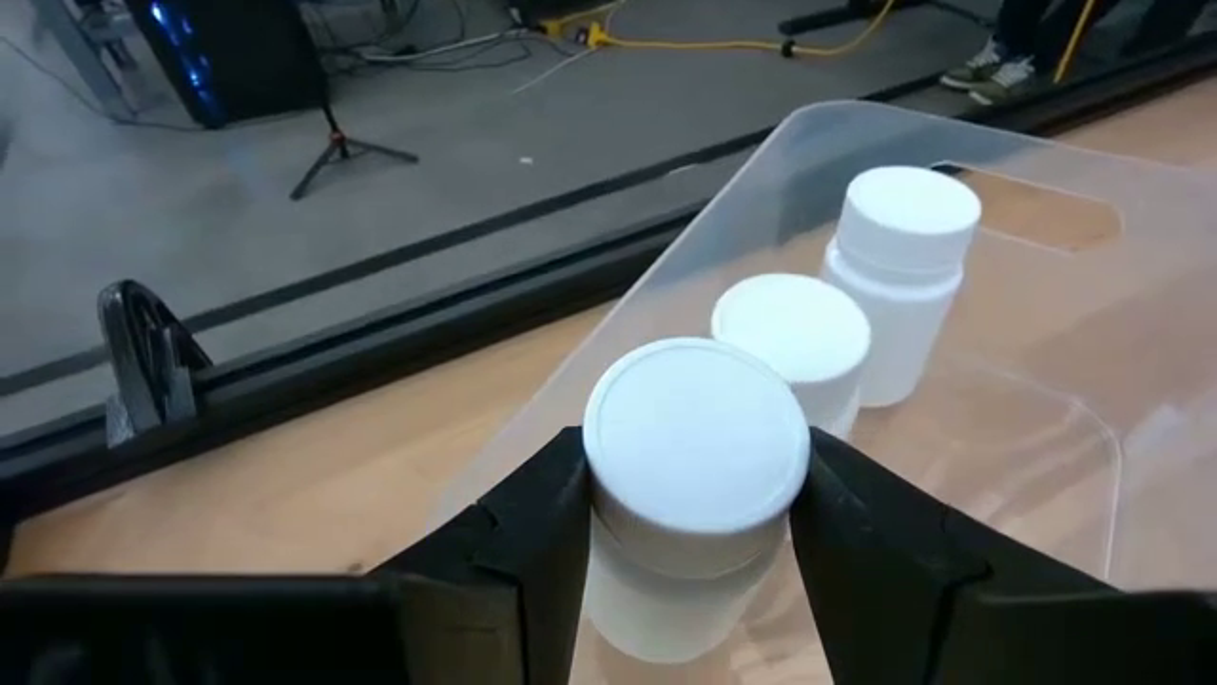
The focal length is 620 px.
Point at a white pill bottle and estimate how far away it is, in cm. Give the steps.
Position in the image: (909, 215)
Opposite edges: (823, 262), (949, 306)
Span in pixels = √((949 - 823)² + (306 - 262)²) = 133 px
Real span ≈ 3.7 cm
Distance from the camera = focal length × real span / span in pixels = 620 × 3.7 / 133 = 17.2 cm
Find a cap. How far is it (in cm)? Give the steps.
Position in the image: (695, 427)
Opposite edges: (696, 339), (696, 577)
Span in pixels = 577 - 339 = 238 px
Real span ≈ 3.7 cm
Distance from the camera = focal length × real span / span in pixels = 620 × 3.7 / 238 = 9.6 cm
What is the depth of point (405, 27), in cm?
255.1
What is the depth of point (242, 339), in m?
1.391
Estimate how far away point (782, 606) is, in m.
0.165
